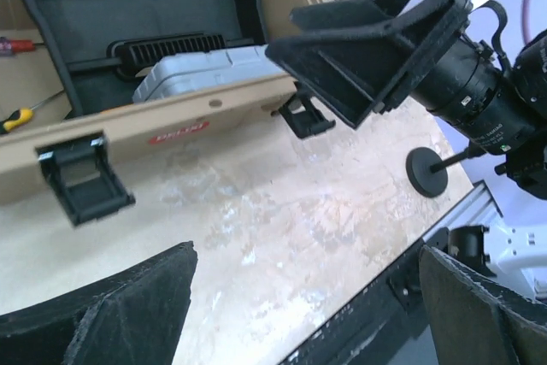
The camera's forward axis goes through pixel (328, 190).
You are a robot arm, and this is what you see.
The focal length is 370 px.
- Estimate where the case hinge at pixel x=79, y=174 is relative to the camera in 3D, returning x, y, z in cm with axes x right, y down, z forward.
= -21.8, -1.4, 31.9
